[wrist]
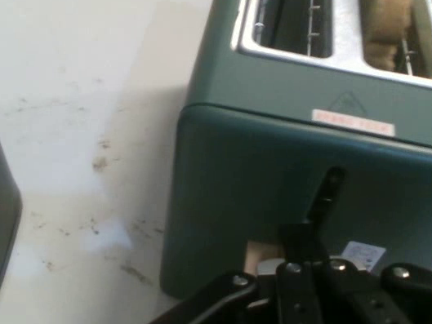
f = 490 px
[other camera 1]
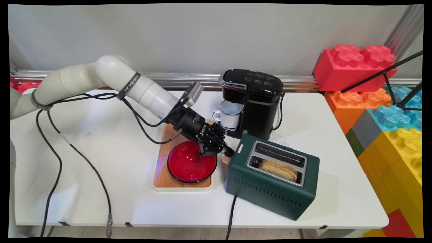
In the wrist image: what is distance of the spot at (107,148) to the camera 394 mm
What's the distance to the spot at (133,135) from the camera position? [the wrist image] 408 mm
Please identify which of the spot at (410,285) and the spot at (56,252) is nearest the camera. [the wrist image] the spot at (410,285)
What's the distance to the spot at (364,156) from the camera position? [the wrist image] 189 mm
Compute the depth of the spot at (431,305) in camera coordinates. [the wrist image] 131 mm
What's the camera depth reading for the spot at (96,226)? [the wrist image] 345 mm
